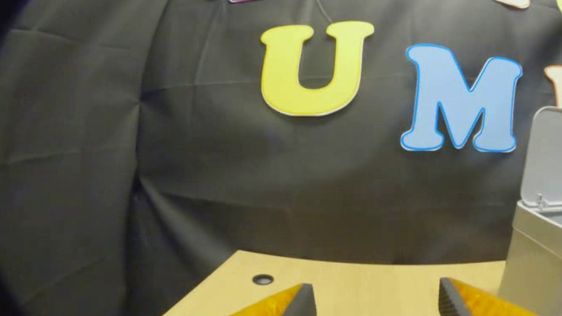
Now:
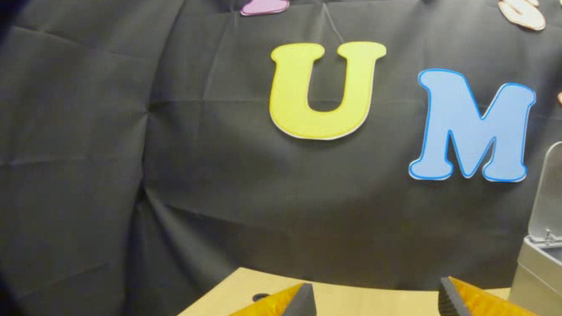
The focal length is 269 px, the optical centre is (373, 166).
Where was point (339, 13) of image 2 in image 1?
out of view
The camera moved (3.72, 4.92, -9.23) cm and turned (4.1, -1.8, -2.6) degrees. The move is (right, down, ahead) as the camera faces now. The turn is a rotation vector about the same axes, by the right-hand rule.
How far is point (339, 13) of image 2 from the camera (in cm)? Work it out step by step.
In image 1: out of view, so can't triangulate
Estimated depth ≈ 58.6 cm
